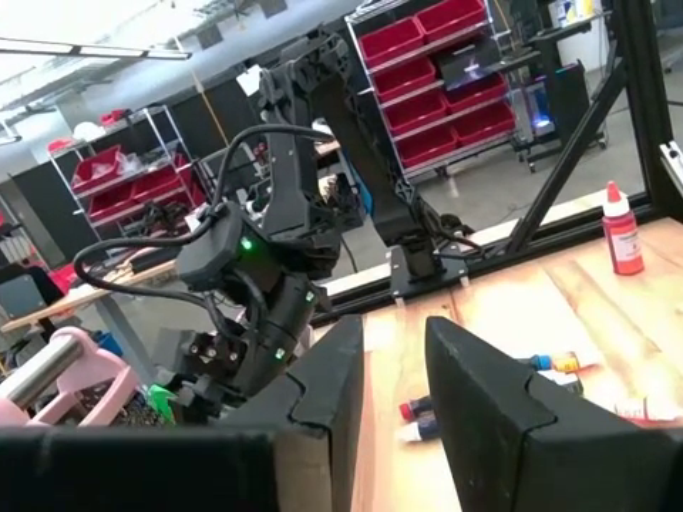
estimated depth of the spot at (265, 221): 0.47 m
the spot at (508, 189) camera range: 3.66 m
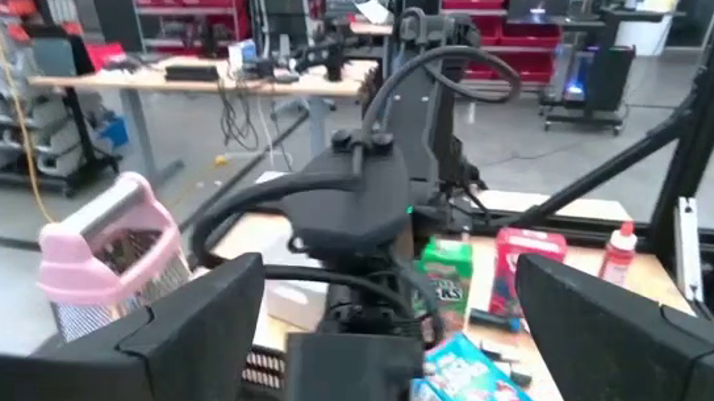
estimated depth of the spot at (614, 71): 3.71 m
the spot at (708, 195) camera range: 2.79 m
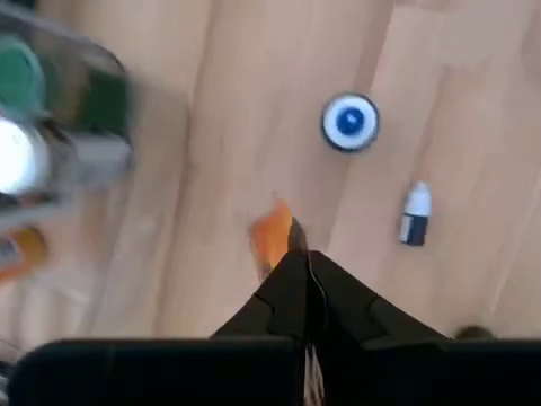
estimated depth of the spot at (336, 114): 0.19 m
the spot at (143, 79) camera range: 0.31 m
